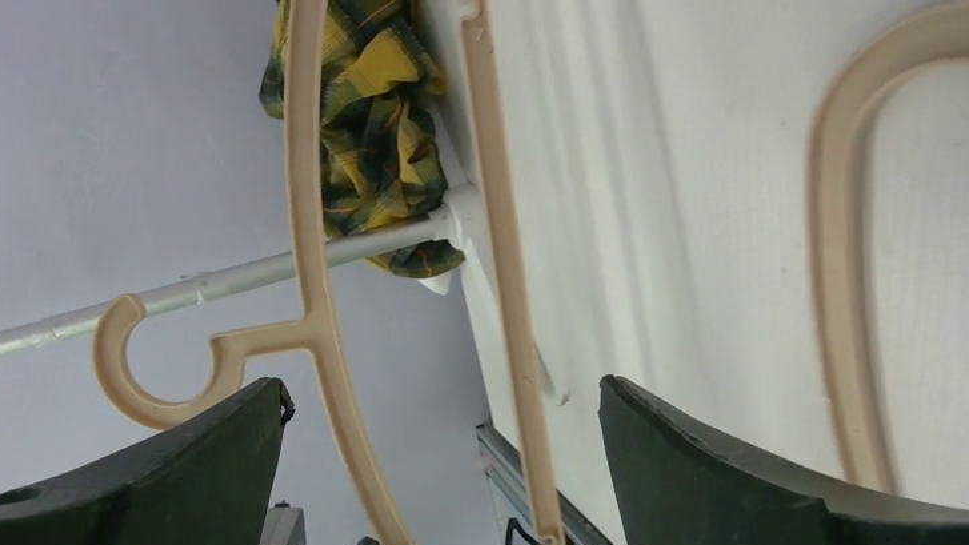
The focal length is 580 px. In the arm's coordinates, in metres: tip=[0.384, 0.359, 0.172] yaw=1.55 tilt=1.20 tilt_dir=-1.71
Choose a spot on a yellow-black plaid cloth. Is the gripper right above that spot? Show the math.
Yellow-black plaid cloth: pixel (380, 165)
Where the gripper would land: (884, 248)
Gap right in the picture ≈ -0.339 m
Gap up in the picture ≈ -0.131 m (as if seen from straight overhead; perspective puts the point's pixel above the landing spot)
Picture right, in the arm's axes = (cos(yaw), sin(yaw)) = (cos(1.55), sin(1.55)) = (0.021, 1.000)
Picture up, in the arm's axes = (-sin(yaw), cos(yaw)) = (-1.000, 0.021)
Move = gap right · picture right + gap up · picture up = -0.339 · (0.021, 1.000) + (-0.131) · (-1.000, 0.021) = (0.124, -0.342) m
New position = tip + move = (0.384, 0.359) + (0.124, -0.342) = (0.508, 0.017) m
Length of the move = √(0.124² + (-0.342)²) = 0.364 m
Lined up (within 0.02 m)? 0.364 ≥ 0.02, so no
